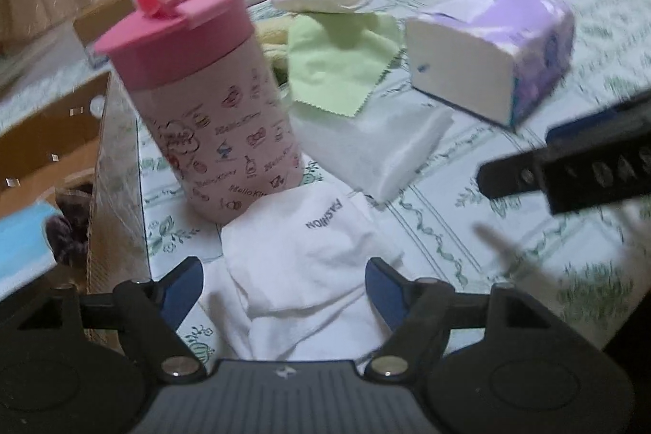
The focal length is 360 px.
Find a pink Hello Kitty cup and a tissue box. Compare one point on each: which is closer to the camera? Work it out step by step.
Pink Hello Kitty cup: at (192, 66), depth ≈ 16.1 cm
Tissue box: at (495, 64), depth ≈ 19.3 cm
Comparison: 16.1 < 19.3
Closer to the camera: pink Hello Kitty cup
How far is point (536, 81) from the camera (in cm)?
20.4
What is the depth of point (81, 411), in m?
0.04
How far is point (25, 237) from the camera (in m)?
0.21
